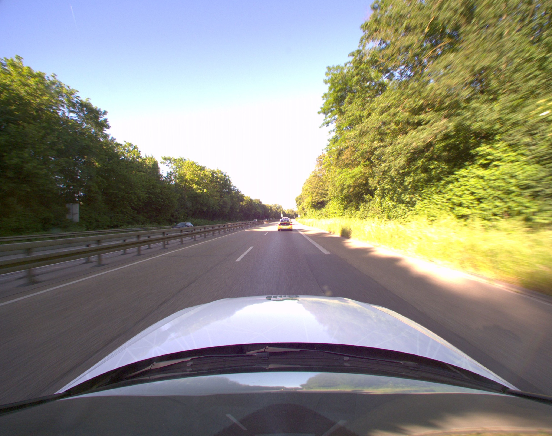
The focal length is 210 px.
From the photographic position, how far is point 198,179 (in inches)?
2253

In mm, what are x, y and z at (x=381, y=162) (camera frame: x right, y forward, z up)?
(5671, 11526, 3003)

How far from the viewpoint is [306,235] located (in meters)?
17.9

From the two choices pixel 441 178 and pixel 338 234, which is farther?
pixel 338 234

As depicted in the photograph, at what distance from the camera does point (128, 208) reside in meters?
30.1

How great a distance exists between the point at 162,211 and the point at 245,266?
3816 centimetres

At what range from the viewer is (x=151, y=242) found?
32.0 ft

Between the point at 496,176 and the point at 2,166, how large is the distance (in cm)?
3736

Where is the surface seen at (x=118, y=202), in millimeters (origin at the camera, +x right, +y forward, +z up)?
(-23121, 29594, 2072)

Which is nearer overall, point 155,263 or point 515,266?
point 515,266

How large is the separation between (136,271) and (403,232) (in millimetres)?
10027

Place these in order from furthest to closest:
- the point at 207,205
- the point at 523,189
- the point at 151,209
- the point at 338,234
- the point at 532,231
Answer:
the point at 207,205 → the point at 151,209 → the point at 338,234 → the point at 523,189 → the point at 532,231

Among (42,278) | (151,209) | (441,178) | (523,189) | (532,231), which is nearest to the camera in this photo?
(532,231)

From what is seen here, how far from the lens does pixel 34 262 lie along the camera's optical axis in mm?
5189

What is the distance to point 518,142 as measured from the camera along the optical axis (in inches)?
308

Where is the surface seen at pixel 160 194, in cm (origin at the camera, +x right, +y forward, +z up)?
(-2140, 3706, 396)

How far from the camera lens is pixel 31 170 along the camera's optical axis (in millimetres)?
16871

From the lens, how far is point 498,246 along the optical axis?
4.95 m

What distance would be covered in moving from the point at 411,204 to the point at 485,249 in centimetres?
857

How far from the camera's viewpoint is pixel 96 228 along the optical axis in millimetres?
25659

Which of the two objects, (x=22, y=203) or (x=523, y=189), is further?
(x=22, y=203)

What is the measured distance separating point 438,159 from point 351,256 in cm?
952

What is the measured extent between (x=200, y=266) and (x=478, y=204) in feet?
39.2
